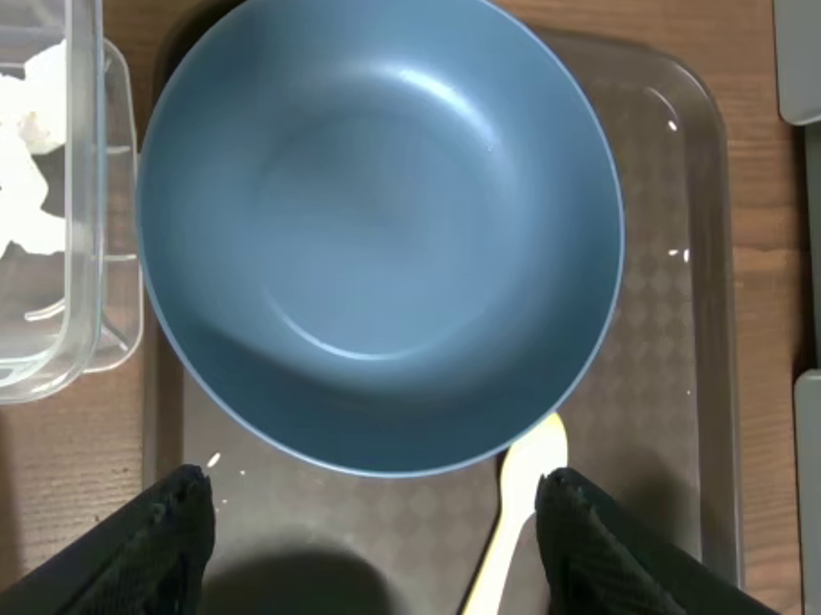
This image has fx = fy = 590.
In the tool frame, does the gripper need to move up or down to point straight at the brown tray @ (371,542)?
down
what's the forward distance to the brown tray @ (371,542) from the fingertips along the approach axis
4.7 in
